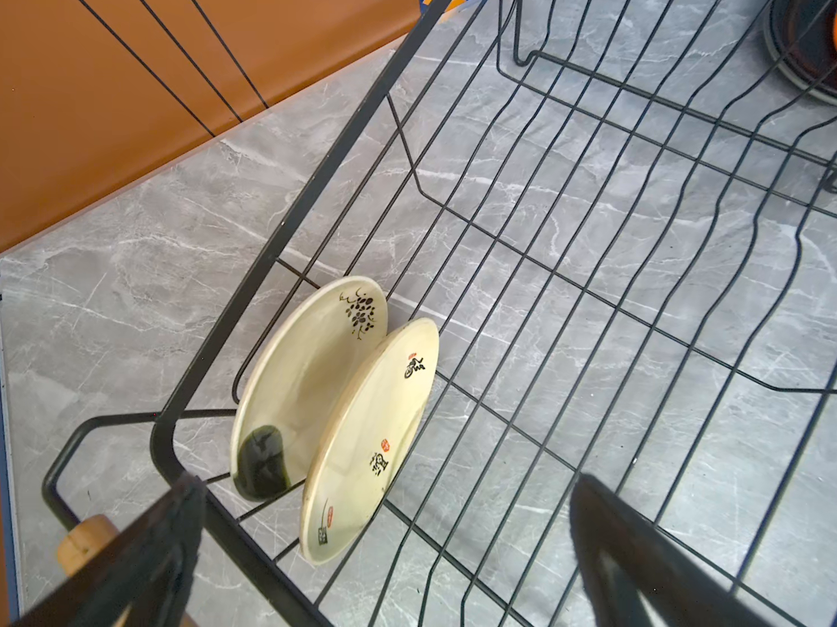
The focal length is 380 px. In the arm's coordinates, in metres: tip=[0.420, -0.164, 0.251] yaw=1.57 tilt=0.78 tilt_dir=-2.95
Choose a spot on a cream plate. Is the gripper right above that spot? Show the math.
Cream plate: pixel (369, 433)
Spot straight below the gripper: (436, 433)
Offset right in the picture ~ -0.046 m
Offset up in the picture ~ 0.003 m
Picture right, in the arm's axes = (cos(yaw), sin(yaw)) = (cos(1.57), sin(1.57)) = (0.001, 1.000)
Picture up, in the arm's axes = (-sin(yaw), cos(yaw)) = (-1.000, 0.001)
Move = offset right * picture right + offset up * picture up = -0.046 * (0.001, 1.000) + 0.003 * (-1.000, 0.001) = (-0.003, -0.046) m
Target = tip + move = (0.420, -0.164) + (-0.003, -0.046) = (0.417, -0.210) m
Length of the move = sqrt((-0.003)**2 + (-0.046)**2) = 0.046 m
Lined up (within 0.02 m)? 0.046 >= 0.02, so no
